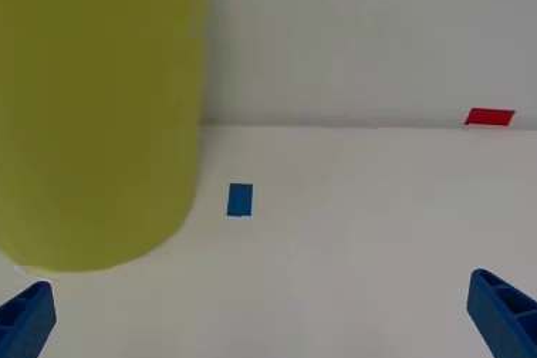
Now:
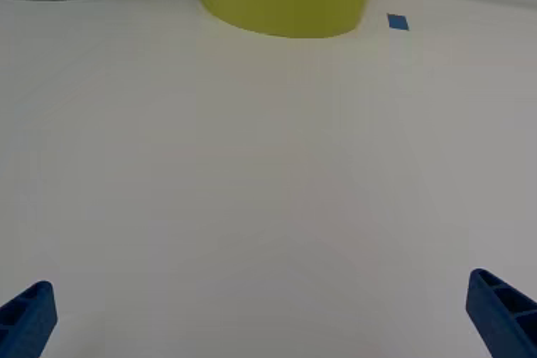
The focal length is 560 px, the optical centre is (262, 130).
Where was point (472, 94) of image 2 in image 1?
[305, 349]
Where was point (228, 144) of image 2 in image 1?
out of view
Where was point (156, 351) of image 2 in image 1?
out of view
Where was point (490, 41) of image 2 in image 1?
[354, 215]
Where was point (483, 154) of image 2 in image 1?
out of view
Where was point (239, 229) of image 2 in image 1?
out of view
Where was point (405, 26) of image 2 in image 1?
[248, 206]
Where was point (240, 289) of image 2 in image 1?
out of view
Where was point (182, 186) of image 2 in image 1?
out of view
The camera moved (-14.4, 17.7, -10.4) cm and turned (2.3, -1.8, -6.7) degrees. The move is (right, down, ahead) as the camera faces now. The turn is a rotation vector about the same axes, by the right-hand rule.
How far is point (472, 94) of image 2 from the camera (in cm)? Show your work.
Same point in image 1: (305, 349)
Lens distortion: small
Corrected for the turn = (305, 349) rotated by (-2.3, 1.8, 6.7) degrees = (296, 380)
Shift in y = 380 - 94 = 286 px
Pixels from centre = 380 - 130 = 250 px
Depth = (focal length * move down - pixels from centre * move ahead) / shift = (560 * 17.7 - 250 * (-10.4)) / 286 = (9912 - (-2600)) / 286 = 12512 / 286 = 43.7 cm
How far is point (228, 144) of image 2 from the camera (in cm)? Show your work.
Same point in image 1: out of view, so can't triangulate
Estimated depth ≈ 33.6 cm
